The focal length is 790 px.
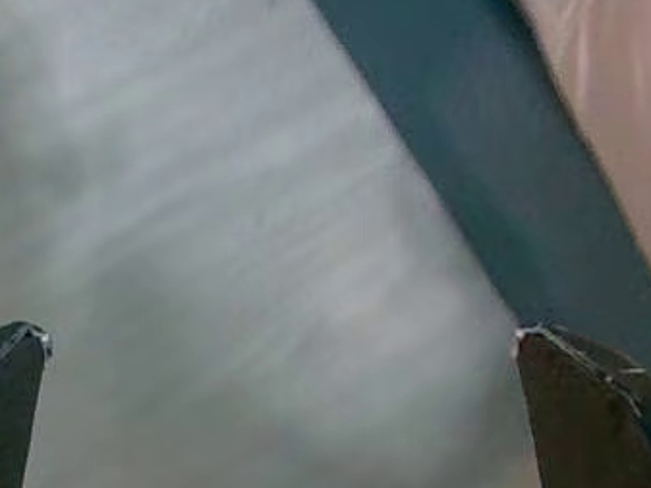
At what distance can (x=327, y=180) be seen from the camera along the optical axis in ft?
2.11

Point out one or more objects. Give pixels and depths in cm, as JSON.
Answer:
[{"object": "floor", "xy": [153, 251], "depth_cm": 61.6}]

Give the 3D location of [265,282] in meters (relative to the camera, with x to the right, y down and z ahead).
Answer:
(-0.049, 0.031, 0.625)

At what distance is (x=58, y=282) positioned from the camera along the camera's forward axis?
598 millimetres

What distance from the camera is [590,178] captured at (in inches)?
19.28

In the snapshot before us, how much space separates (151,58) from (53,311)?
0.742 feet

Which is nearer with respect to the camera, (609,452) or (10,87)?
(609,452)

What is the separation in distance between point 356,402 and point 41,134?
333 millimetres

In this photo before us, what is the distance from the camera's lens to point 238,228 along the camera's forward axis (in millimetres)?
631

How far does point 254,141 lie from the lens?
2.108 feet

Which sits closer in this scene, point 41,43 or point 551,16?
point 551,16

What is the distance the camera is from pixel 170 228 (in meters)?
0.62

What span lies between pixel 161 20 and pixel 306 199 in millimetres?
200

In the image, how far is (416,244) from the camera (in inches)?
25.90

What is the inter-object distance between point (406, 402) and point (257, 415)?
0.393 ft

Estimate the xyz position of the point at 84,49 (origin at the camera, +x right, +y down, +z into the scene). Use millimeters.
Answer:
(-202, -163, 641)

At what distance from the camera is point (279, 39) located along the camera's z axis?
26.66 inches
